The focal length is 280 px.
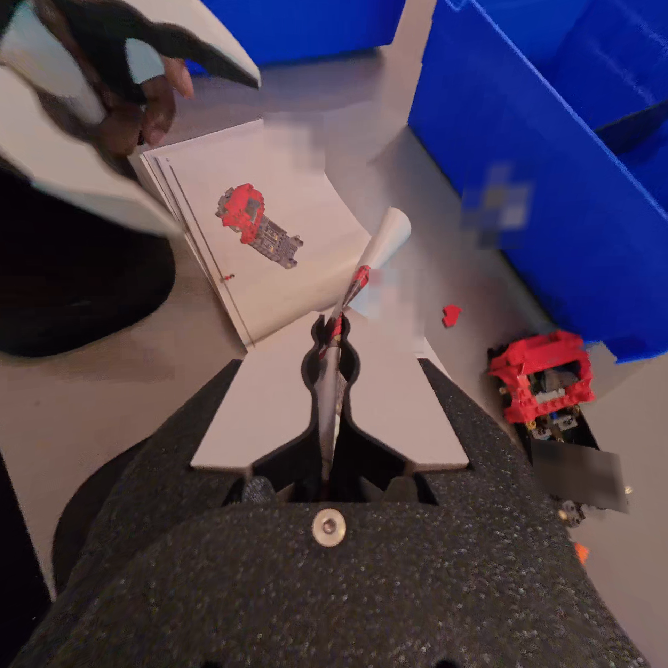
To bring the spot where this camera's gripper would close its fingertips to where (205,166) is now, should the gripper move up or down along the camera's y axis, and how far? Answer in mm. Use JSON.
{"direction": "up", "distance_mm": 132}

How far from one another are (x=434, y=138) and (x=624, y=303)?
20.5 cm

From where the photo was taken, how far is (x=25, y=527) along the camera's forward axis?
0.524ft

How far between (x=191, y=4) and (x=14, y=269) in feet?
0.60

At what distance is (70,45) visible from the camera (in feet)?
0.42

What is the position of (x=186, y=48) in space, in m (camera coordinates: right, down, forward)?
(-0.066, -0.127, 0.124)

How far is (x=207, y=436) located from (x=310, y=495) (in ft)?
0.42

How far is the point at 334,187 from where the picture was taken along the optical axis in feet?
0.83

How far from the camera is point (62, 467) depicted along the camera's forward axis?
0.557ft

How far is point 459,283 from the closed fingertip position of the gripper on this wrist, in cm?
15.4

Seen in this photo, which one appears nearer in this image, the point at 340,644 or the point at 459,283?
the point at 340,644

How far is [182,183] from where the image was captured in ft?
0.76

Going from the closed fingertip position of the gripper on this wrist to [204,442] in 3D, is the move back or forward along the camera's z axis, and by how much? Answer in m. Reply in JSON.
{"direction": "back", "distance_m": 0.075}

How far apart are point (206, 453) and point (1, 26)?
19.0 centimetres

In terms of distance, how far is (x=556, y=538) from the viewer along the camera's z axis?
0.169 ft

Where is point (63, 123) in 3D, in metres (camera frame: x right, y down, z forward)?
(-0.116, -0.090, 0.120)

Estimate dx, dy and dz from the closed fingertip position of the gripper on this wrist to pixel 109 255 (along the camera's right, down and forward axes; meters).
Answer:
(-0.151, -0.044, 0.047)

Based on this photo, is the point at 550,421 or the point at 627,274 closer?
the point at 627,274

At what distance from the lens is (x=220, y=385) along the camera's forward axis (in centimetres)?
8.5

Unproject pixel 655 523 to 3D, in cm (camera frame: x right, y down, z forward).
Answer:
(24.4, 14.3, 21.2)

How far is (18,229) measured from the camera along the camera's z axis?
185 mm

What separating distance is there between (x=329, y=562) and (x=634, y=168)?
445mm

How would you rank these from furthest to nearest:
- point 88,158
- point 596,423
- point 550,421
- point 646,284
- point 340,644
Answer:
point 596,423
point 550,421
point 646,284
point 88,158
point 340,644

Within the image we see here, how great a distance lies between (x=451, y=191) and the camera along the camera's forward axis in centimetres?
27.1

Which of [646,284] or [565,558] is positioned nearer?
[565,558]

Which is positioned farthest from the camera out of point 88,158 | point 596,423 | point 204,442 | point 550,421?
point 596,423

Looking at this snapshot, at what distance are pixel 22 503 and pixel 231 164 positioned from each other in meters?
0.27
